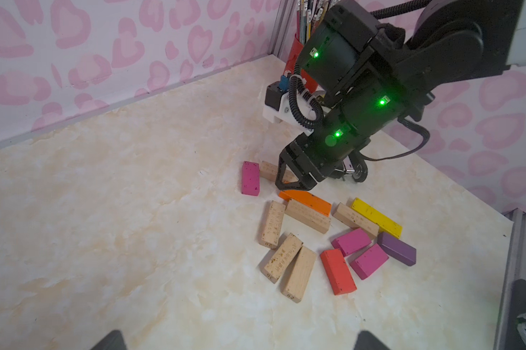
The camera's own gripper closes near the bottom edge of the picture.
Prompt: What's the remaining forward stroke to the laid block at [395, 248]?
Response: 25.6 centimetres

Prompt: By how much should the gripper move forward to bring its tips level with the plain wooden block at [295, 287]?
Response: 18.0 centimetres

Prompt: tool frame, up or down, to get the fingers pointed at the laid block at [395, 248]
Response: Down

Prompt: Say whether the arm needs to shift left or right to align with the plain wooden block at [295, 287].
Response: Right

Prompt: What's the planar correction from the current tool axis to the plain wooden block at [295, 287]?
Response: Right 7.5 centimetres, down 15.0 centimetres

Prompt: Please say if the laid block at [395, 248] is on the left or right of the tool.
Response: Right

